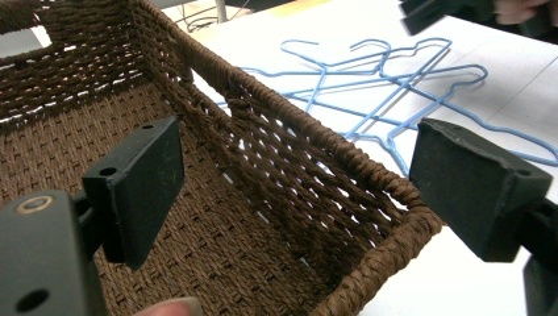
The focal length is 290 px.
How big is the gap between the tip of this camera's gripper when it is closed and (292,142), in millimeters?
55

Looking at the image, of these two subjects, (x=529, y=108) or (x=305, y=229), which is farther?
(x=529, y=108)

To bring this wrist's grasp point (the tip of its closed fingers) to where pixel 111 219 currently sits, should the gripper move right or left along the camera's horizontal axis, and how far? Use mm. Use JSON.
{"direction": "left", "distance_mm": 44}

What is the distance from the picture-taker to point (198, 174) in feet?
0.88

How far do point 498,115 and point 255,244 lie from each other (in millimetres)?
324

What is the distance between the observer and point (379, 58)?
1.416ft

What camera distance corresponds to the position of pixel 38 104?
325 mm

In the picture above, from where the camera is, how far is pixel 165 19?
9.87 inches

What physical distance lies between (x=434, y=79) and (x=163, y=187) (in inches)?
16.15

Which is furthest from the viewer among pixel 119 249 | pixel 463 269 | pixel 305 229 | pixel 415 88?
pixel 415 88

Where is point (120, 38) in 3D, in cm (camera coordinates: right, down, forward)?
(-19.0, -14.3, 33.9)

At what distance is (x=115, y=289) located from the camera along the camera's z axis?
0.20 metres

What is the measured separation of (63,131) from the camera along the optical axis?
0.31 meters

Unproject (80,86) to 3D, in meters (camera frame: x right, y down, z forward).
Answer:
(-0.239, -0.087, 0.341)

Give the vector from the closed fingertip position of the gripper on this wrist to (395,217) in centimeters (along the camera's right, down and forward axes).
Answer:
(4.2, 2.9, 0.7)

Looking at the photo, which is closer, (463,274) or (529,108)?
(463,274)

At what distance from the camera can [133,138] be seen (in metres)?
0.08

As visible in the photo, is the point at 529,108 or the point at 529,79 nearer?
the point at 529,108

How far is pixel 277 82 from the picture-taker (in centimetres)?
38.5

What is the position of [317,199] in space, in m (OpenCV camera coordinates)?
(0.022, 0.023, 0.161)

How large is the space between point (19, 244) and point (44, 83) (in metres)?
0.36

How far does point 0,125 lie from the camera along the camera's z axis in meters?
0.31

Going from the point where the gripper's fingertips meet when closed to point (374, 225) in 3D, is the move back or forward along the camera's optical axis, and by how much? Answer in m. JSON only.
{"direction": "forward", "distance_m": 0.024}

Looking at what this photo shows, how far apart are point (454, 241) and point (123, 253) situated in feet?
0.79

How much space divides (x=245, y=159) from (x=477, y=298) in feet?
0.62

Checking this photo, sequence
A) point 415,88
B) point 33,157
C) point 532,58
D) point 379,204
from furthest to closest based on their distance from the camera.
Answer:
point 532,58
point 415,88
point 33,157
point 379,204

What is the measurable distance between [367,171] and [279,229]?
123 millimetres
